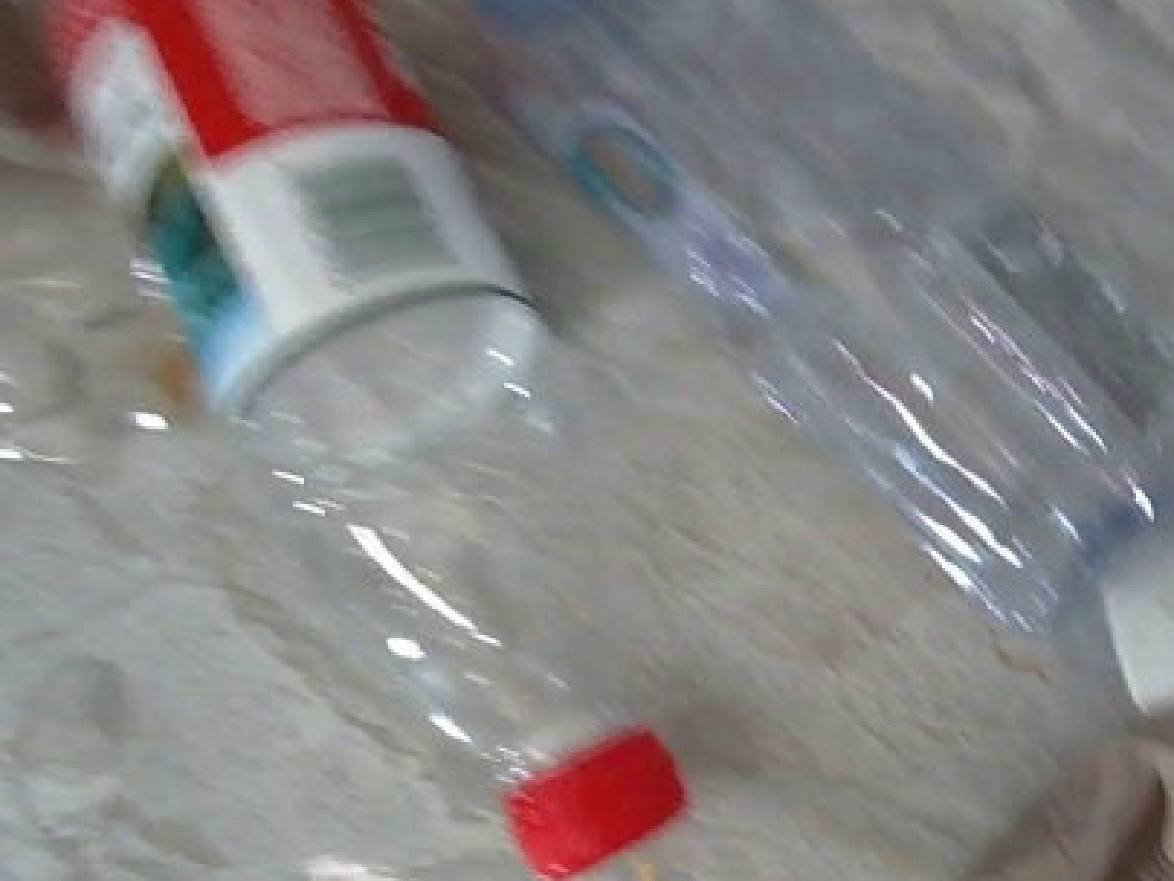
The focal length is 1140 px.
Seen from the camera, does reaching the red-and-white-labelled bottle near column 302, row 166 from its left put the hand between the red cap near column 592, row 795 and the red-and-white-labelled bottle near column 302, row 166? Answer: no
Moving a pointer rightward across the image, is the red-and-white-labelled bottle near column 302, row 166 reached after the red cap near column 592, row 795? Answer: no
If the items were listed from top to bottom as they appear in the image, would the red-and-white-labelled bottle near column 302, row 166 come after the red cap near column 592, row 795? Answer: no
